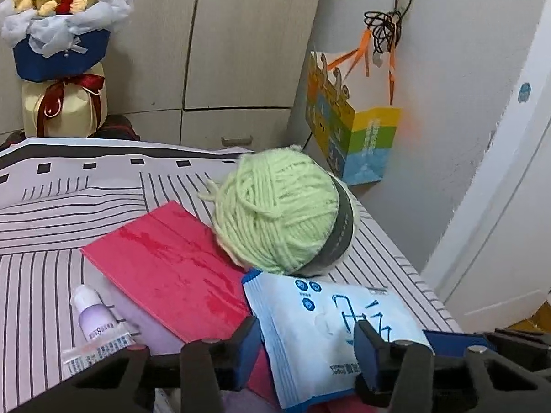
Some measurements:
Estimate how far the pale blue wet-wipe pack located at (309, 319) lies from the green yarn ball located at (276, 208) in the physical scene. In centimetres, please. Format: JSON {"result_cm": 6.1}
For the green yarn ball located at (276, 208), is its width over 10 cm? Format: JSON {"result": false}
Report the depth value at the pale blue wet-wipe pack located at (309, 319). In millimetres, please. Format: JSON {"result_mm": 167}
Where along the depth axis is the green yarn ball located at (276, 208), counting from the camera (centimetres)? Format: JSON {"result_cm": 18.0}
